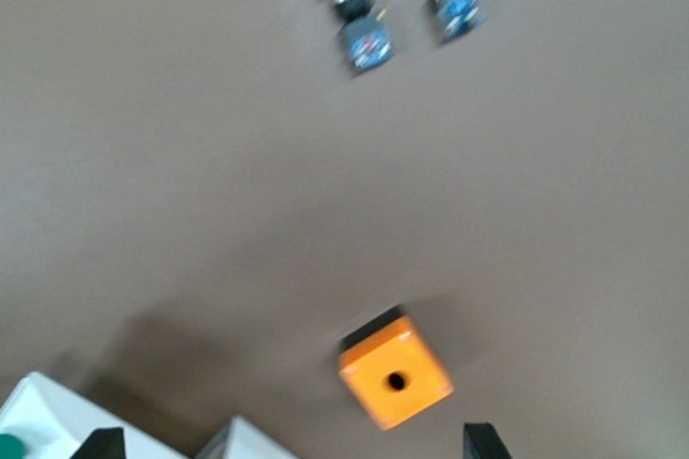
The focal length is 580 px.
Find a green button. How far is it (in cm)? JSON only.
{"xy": [0, 453], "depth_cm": 46.3}
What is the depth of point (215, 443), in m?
0.599
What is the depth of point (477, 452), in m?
0.134
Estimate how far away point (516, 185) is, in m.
0.541
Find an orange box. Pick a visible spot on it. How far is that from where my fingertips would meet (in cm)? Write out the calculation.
Where the fingertips would meet: pixel (294, 436), depth ≈ 16.4 cm
Orange box: pixel (390, 366), depth ≈ 52.7 cm
Ahead = object depth - fingertip depth = 52.7 - 16.4 = 36.3 cm
Right of the fingertips ≈ 6.4 cm
Down from the fingertips ≈ 6.8 cm
Total distance = √(ahead² + right² + down²) = √(36.3² + 6.4² + 6.8²) = 37.5 cm
